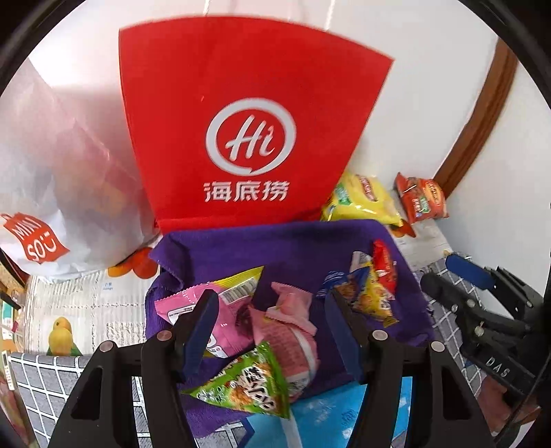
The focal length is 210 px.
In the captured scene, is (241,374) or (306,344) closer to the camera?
(241,374)

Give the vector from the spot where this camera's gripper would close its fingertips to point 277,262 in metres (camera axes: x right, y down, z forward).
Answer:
(0.008, -0.005, 0.150)

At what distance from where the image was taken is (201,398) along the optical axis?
0.376 feet

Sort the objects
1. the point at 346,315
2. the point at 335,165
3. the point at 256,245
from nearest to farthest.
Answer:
the point at 346,315, the point at 335,165, the point at 256,245

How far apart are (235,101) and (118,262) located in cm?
24.6

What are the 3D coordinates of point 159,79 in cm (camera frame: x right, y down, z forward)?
(-8.5, -12.1, 10.7)

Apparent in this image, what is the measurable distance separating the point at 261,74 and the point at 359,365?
0.625 feet

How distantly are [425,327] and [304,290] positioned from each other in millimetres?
183

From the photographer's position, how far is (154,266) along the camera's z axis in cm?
25.0

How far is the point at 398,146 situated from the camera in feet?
1.175

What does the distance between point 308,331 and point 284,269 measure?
3.93 inches

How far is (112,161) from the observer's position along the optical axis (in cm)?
18.5

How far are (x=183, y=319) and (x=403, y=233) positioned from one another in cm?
42.7

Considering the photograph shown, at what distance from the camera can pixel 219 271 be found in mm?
259

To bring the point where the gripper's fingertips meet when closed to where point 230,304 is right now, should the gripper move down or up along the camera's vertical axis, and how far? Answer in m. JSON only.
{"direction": "down", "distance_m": 0.020}

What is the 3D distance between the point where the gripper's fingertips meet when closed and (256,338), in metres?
0.068

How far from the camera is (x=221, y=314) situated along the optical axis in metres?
0.163

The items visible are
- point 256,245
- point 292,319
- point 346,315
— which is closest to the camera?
point 346,315

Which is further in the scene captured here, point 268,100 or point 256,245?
point 256,245

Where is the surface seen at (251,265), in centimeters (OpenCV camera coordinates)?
(-2.7, 3.3, 27.1)

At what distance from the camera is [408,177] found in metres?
0.447

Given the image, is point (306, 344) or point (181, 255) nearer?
point (306, 344)

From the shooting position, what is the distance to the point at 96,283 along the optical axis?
0.692 feet

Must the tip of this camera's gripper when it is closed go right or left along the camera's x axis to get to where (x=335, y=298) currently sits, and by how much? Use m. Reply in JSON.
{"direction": "right", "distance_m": 0.033}

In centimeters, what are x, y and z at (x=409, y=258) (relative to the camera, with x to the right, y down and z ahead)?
(25.5, 3.6, 33.0)

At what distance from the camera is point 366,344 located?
0.226 feet

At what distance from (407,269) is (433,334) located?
0.111 metres
